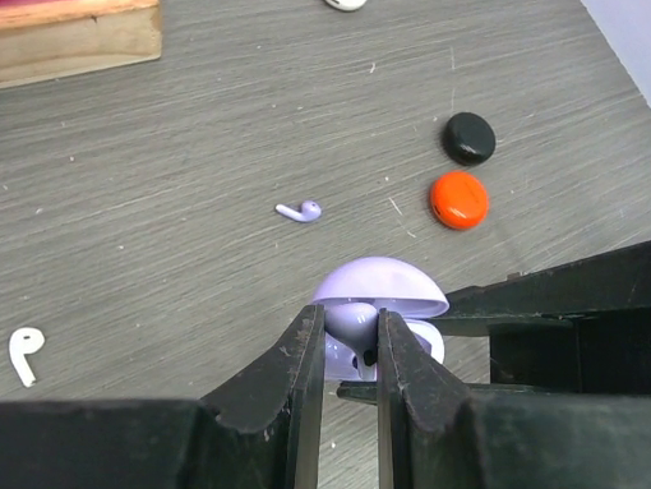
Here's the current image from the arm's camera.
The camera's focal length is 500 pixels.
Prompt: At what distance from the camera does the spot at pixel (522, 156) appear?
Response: 47.0 cm

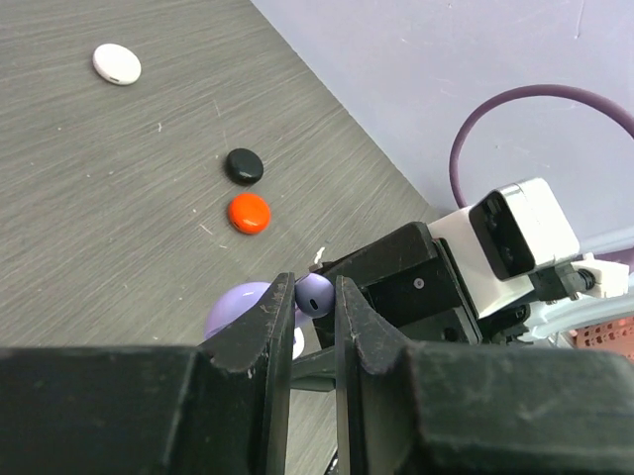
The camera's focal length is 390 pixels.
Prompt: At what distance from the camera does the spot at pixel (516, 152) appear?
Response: 63.6 cm

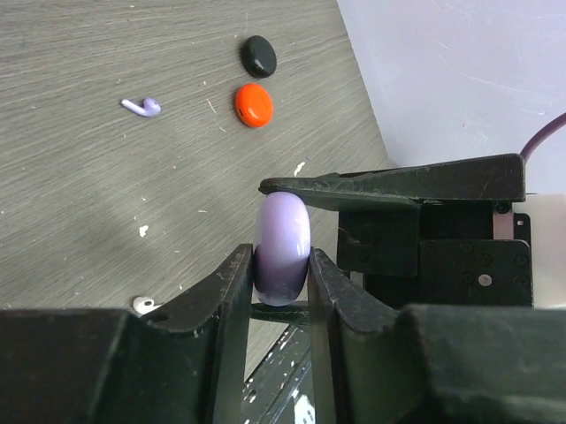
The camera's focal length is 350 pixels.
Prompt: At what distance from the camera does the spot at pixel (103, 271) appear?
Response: 26.9 cm

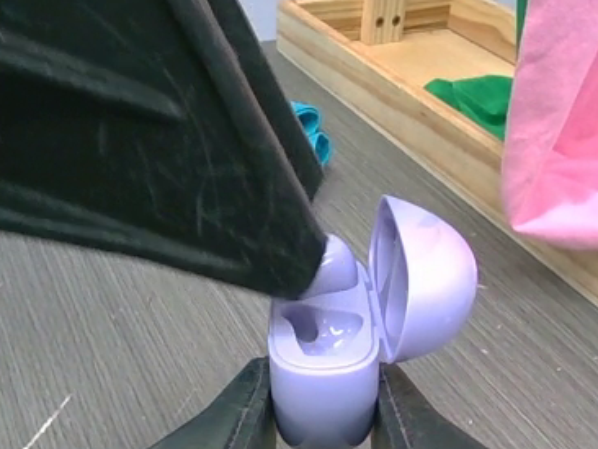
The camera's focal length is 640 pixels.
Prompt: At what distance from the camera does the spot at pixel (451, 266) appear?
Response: 11.2 cm

